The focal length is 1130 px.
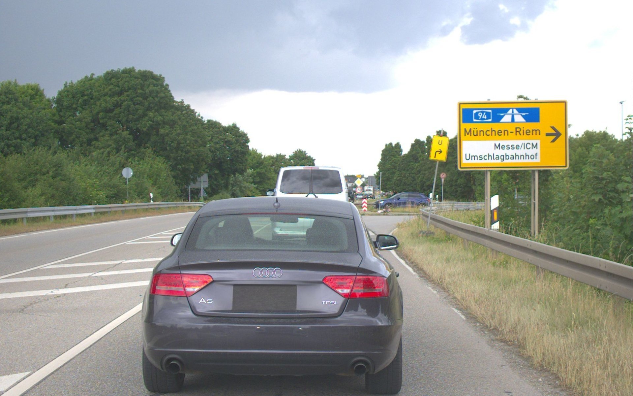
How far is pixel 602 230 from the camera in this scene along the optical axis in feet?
62.0

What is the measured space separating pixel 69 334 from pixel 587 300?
5542 millimetres

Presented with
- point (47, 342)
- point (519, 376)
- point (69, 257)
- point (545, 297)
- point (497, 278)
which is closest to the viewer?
point (519, 376)

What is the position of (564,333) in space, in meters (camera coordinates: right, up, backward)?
(2.26, -1.24, -10.18)

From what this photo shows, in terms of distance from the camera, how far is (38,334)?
11.2 metres

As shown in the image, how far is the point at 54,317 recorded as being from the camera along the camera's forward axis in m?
12.6

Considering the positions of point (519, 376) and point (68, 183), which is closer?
point (519, 376)

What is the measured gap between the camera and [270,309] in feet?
23.3

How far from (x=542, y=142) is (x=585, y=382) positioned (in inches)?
669

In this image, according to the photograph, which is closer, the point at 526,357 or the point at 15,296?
the point at 526,357

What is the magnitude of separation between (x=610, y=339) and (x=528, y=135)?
15.8 meters

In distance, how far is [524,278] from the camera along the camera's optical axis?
15231 millimetres

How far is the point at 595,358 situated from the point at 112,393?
3.71 meters

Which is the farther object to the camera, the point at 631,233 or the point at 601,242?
the point at 601,242

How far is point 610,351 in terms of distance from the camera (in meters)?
8.73

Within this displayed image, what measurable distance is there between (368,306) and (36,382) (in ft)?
9.49

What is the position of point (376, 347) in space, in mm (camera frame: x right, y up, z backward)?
(391, -956, -7067)

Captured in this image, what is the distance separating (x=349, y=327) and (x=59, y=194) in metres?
42.5

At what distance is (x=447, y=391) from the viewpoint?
27.4 ft

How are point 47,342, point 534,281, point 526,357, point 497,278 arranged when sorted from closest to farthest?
point 526,357 → point 47,342 → point 534,281 → point 497,278

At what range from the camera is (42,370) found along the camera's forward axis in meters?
9.17

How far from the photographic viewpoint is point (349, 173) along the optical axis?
85.7 ft

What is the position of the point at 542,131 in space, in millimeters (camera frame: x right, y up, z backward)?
(4965, 1349, -24621)
